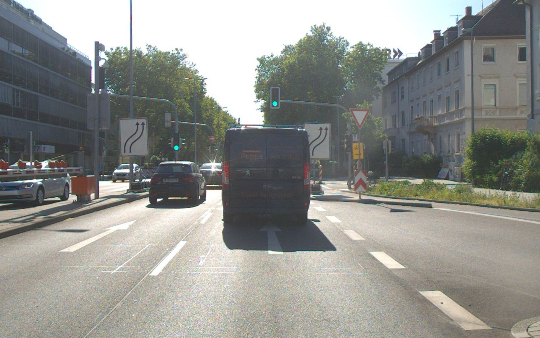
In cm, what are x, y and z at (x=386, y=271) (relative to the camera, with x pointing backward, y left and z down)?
(-801, -162, 136)

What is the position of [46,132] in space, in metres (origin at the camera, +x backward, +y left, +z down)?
(-70.32, 27.48, -4.22)

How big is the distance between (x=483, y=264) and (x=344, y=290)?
2.68 meters

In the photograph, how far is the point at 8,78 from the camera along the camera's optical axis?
198ft

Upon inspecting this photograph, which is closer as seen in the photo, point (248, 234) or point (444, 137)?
point (248, 234)

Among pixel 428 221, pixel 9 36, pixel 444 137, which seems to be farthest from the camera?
pixel 9 36

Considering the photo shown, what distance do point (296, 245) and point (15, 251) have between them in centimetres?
472

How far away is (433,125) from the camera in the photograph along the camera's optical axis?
56427mm

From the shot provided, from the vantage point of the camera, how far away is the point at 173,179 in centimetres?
1901

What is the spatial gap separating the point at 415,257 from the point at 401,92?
64428 mm

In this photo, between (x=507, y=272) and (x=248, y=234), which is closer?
(x=507, y=272)

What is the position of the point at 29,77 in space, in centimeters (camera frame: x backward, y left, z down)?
(-6567, 2757, -998)

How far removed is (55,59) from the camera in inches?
2870

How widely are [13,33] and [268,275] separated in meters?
61.9

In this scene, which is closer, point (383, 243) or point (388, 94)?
point (383, 243)

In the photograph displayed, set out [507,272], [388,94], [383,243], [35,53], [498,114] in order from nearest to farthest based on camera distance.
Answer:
[507,272] → [383,243] → [498,114] → [35,53] → [388,94]

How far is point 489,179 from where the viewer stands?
98.9ft

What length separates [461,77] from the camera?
48.9 metres

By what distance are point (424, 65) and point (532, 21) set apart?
24264 millimetres

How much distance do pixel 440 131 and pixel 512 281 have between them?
1971 inches

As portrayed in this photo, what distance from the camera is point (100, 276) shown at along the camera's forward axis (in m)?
7.42

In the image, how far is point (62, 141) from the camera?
249ft

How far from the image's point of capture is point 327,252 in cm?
949
